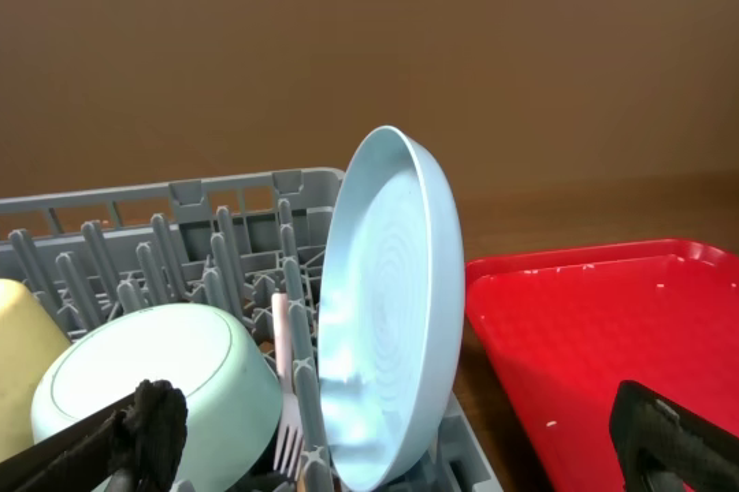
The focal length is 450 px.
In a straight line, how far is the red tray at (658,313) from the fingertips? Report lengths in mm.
382 millimetres.

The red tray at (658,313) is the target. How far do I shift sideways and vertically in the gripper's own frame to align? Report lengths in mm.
234 millimetres to the right, then 156 millimetres down.

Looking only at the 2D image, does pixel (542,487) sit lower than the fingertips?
Yes.

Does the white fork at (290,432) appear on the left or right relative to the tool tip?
Left.

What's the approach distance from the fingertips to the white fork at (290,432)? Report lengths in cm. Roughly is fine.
10 centimetres.

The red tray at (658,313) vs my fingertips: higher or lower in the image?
Higher.

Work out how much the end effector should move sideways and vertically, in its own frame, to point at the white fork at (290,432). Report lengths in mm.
57 millimetres to the left, then 121 millimetres down.

